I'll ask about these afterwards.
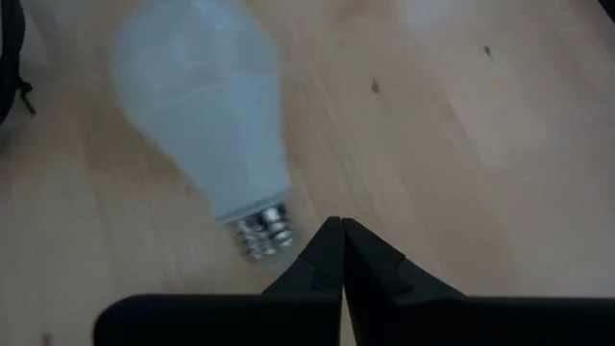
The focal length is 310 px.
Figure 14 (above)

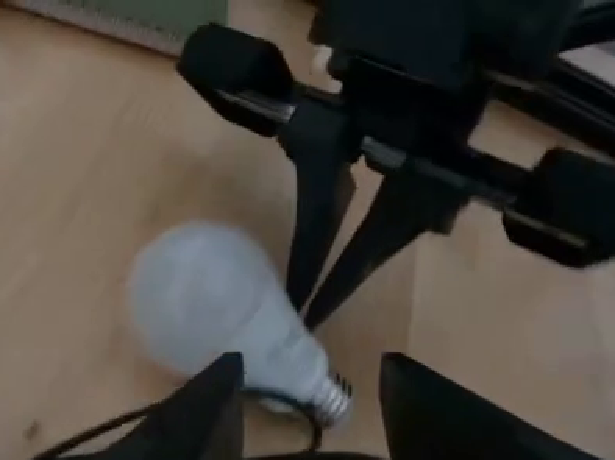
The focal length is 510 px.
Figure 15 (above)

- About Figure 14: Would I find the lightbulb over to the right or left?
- left
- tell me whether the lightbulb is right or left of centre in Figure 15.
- left
